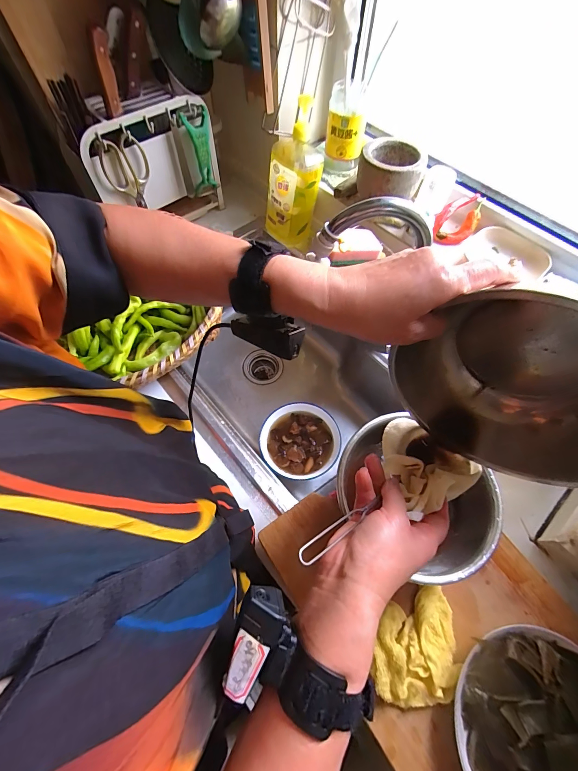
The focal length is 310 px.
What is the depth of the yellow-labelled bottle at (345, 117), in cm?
68.2
